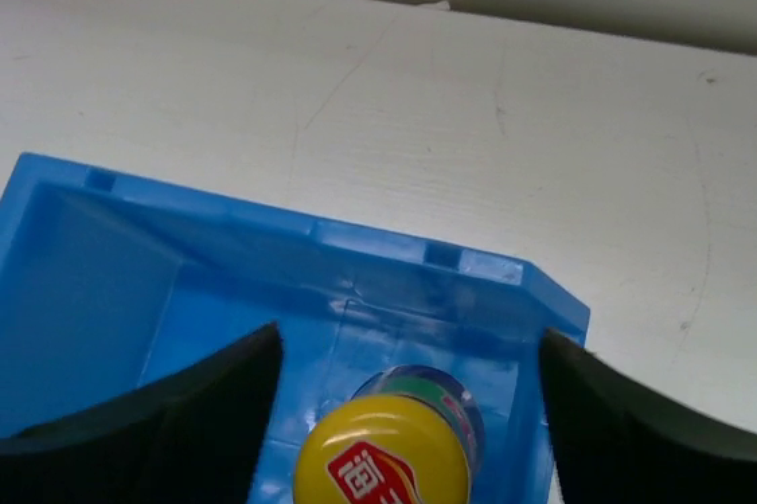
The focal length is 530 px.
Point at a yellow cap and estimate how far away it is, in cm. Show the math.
Position in the image: (381, 480)
Edge pixels: (293, 487), (469, 487)
Size in pixels = 469 - 293 = 176 px
Physical size ≈ 3.2 cm
Distance from the camera = focal length * physical size / size in pixels = 530 * 3.2 / 176 = 9.6 cm
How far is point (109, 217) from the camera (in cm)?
22.7
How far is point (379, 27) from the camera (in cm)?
33.9
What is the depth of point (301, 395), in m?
0.286
